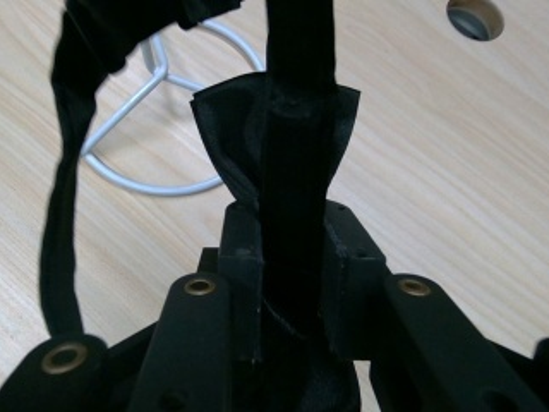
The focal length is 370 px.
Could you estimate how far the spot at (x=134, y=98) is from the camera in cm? 21.5 centimeters
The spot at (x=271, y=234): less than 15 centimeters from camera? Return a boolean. true
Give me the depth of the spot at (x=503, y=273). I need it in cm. 24.6 centimeters
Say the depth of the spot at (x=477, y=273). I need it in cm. 24.3 centimeters
